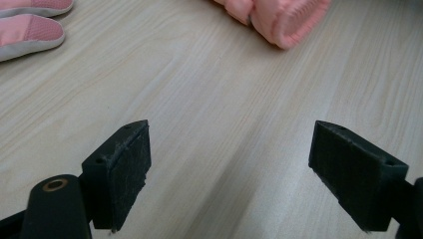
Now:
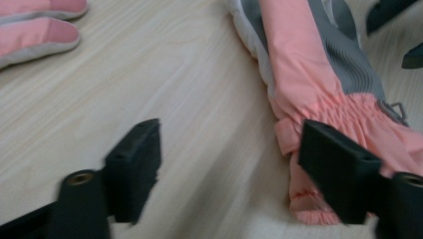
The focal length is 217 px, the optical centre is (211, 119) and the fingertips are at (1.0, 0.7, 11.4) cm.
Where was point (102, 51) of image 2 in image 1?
[88, 48]
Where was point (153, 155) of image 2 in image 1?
[139, 158]
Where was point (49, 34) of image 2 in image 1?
[30, 31]
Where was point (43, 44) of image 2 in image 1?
[24, 42]
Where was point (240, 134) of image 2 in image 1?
[231, 132]
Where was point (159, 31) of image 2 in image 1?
[147, 27]
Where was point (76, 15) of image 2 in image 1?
[61, 11]
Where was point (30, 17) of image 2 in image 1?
[11, 14]
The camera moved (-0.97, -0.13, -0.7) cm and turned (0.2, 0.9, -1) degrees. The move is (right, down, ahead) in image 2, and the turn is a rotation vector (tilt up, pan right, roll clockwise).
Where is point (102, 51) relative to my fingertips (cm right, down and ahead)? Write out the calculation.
Same point in image 1: (88, 48)
Lens distortion: small
With the camera's turn undone = (88, 48) rotated by (-0.2, -0.9, 1) degrees = (85, 46)
Disparity in x = 85 − 102 = -17 px
Pixels from centre = 85 − 211 = -126 px
Depth = (focal length × move right − pixels from centre × move ahead) / disparity = (217 × (-0.97) − (-126) × (-0.7)) / (-17) = (-210.49 − 88.2) / (-17) = -298.69 / (-17) = 17.6 cm
Right of the camera ≈ -9.0 cm
Down from the camera ≈ -5.6 cm
From the fingertips = (right, down, depth) − fingertips = (-9.0, -5.6, 17.6) − (1.0, 0.7, 11.4) = (-10.0, -6.3, 6.2) cm
If I closed now, would that point be between the fingertips? no
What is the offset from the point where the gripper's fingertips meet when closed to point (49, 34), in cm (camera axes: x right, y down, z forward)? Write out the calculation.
Same point in image 1: (30, 31)
Lens distortion: small
With the camera's turn undone = (30, 31) rotated by (-0.2, -0.9, 1) degrees = (26, 28)
Disparity in x = 26 − 49 = -23 px
Pixels from centre = 26 − 211 = -185 px
Depth = (focal length × move right − pixels from centre × move ahead) / disparity = (217 × (-0.97) − (-185) × (-0.7)) / (-23) = (-210.49 − 129.5) / (-23) = -339.99 / (-23) = 14.8 cm
Right of the camera ≈ -11.2 cm
Down from the camera ≈ -5.9 cm
From the fingertips = (right, down, depth) − fingertips = (-11.2, -5.9, 14.8) − (1.0, 0.7, 11.4) = (-12.2, -6.6, 3.4) cm
If I closed now, would that point be between the fingertips? no
